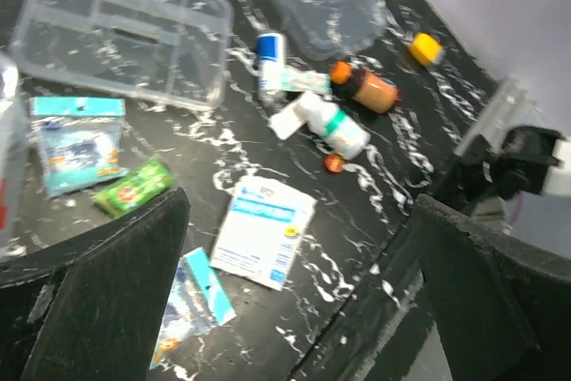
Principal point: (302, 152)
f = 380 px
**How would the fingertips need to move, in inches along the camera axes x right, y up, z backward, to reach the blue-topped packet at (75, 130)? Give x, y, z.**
-8.7, 1.6, -8.6

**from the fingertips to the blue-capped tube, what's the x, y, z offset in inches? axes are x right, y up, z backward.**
-1.4, 6.2, -13.1

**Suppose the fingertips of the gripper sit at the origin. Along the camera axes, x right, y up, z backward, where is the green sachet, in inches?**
-6.0, -0.4, -8.8

